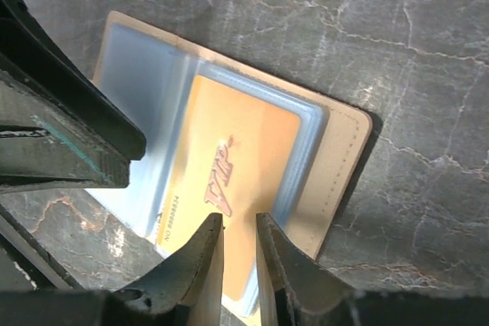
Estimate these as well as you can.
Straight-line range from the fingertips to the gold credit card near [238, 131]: 37 millimetres.
